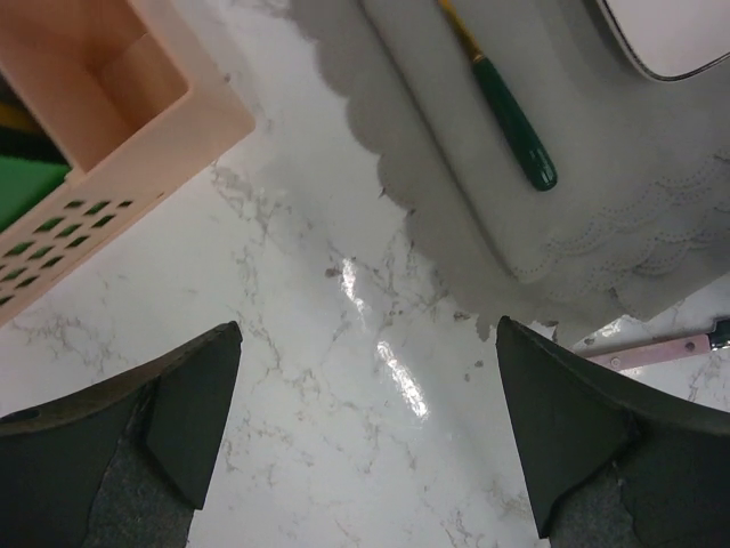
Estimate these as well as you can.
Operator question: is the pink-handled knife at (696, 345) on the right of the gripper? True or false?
true
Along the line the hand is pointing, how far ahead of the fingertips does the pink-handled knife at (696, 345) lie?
Roughly 6.1cm ahead of the tips.
